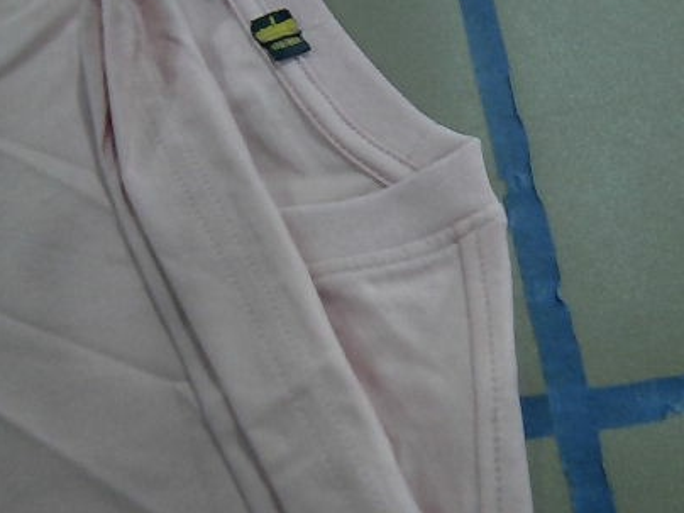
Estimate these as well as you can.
The z-distance from the camera to the shirt located at 63,375 is 189 millimeters.
distance from the spot at pixel 656,308 to the spot at pixel 82,312 is roughly 139 millimeters
The camera sees the spot at pixel 656,308 at a depth of 183 millimeters.
